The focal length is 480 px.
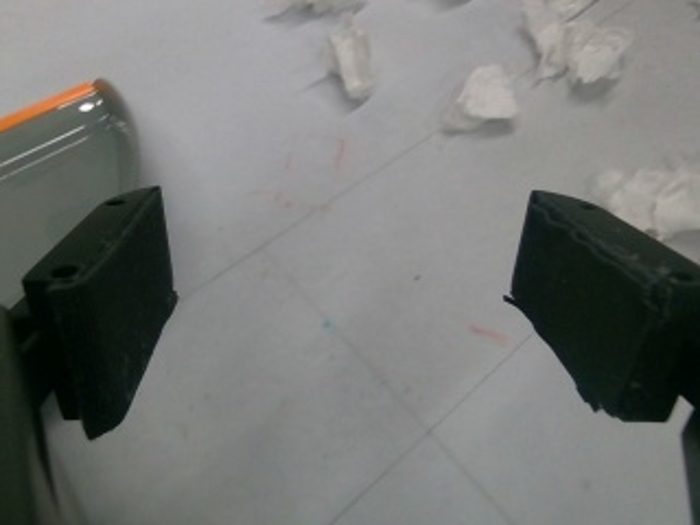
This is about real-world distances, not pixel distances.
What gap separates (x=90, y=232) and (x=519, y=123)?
0.669 feet

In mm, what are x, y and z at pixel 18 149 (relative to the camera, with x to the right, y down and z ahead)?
(-155, -53, 210)

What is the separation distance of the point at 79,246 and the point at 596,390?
0.309ft

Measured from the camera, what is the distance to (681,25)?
27.3 centimetres

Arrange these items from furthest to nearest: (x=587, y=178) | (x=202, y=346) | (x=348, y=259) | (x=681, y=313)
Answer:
(x=587, y=178) → (x=348, y=259) → (x=202, y=346) → (x=681, y=313)

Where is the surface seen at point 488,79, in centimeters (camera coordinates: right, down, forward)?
(6.5, -8.6, 22.8)

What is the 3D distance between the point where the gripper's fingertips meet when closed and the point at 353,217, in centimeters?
9.3

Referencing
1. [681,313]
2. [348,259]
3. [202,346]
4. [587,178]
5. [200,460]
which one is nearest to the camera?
[681,313]

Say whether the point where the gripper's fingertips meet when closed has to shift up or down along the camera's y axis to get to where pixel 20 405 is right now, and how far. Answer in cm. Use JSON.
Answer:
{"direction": "down", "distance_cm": 2.2}

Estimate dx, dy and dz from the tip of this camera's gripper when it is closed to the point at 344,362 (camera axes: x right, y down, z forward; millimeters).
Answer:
(1, 39, 58)

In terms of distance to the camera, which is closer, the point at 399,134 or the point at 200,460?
the point at 200,460

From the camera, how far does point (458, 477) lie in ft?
0.484

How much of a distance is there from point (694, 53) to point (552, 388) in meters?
0.211

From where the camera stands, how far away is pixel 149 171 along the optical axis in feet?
0.684

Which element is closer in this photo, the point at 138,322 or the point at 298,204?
the point at 138,322

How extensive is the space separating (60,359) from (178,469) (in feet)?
0.290

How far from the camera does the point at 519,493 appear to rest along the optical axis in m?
0.146

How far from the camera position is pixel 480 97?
0.223 meters

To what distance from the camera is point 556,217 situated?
0.312 ft

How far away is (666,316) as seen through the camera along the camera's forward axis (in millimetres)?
74

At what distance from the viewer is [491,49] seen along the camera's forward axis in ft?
0.853

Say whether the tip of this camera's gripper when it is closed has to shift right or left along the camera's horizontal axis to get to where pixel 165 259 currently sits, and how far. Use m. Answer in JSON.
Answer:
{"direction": "left", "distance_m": 0.038}

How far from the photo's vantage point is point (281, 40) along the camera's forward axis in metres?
0.262

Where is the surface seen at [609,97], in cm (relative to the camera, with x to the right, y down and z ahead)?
(12.6, -8.1, 24.1)

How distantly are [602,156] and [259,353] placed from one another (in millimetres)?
174

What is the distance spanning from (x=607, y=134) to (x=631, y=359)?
0.597 ft
